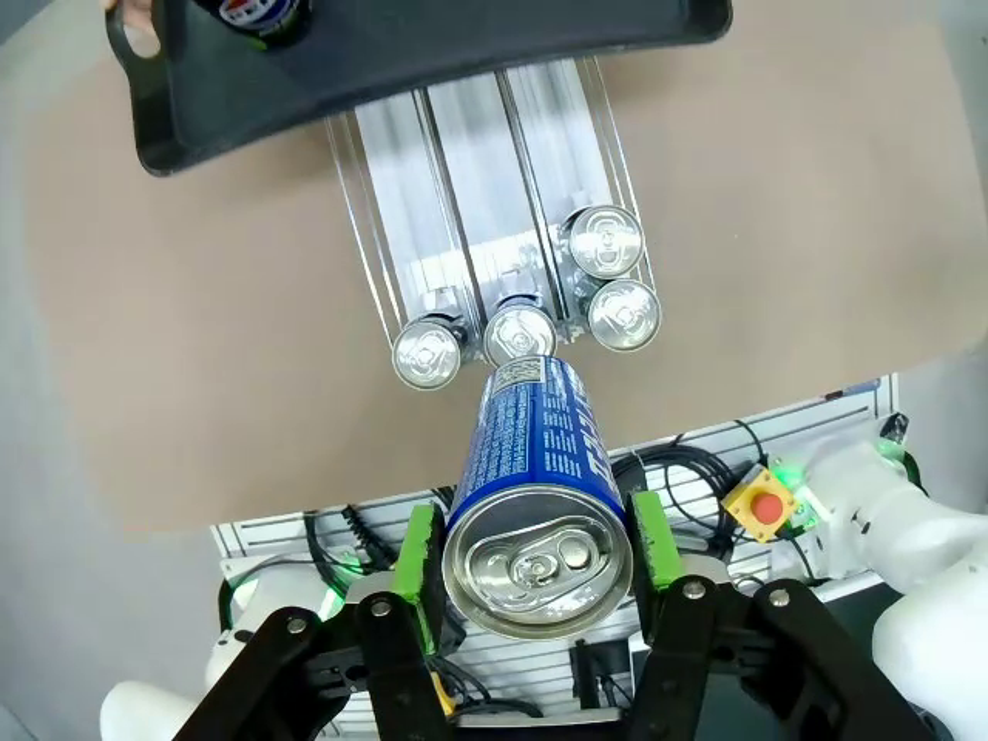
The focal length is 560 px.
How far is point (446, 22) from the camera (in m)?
0.306
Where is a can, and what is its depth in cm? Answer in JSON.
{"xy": [531, 480], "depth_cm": 13.2}
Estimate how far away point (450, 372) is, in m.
0.416
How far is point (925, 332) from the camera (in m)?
0.500
